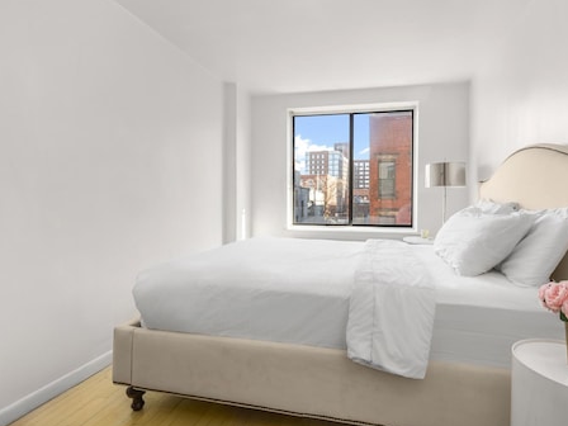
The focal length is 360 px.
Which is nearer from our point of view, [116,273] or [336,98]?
[116,273]

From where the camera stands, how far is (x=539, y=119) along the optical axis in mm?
2327

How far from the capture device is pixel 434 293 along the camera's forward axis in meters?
1.53

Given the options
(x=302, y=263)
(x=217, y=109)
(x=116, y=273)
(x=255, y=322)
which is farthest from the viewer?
(x=217, y=109)

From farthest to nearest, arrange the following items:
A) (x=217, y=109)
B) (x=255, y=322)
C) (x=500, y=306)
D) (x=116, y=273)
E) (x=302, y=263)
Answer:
1. (x=217, y=109)
2. (x=116, y=273)
3. (x=302, y=263)
4. (x=255, y=322)
5. (x=500, y=306)

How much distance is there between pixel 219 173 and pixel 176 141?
939mm

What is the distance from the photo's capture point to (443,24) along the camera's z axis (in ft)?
9.17

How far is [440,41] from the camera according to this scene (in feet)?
10.1

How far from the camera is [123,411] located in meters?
1.93

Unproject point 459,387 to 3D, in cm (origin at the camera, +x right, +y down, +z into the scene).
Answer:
(73, 72, 147)

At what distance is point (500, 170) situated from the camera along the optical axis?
2697mm

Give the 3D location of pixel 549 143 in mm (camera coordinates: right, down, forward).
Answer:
(1588, -414, 2083)

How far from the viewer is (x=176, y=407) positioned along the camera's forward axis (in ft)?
6.42

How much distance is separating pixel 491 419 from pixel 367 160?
385cm

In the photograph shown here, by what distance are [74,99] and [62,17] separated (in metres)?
0.48

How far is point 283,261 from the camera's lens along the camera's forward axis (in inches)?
88.4

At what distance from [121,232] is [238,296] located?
1.36 meters

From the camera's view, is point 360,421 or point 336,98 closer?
point 360,421

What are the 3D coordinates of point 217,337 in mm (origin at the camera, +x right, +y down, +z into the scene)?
(-326, 614, 1780)

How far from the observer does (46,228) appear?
2069mm

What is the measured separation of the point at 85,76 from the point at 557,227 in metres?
2.81

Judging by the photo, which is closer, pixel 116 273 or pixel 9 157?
pixel 9 157

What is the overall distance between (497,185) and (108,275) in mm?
2947
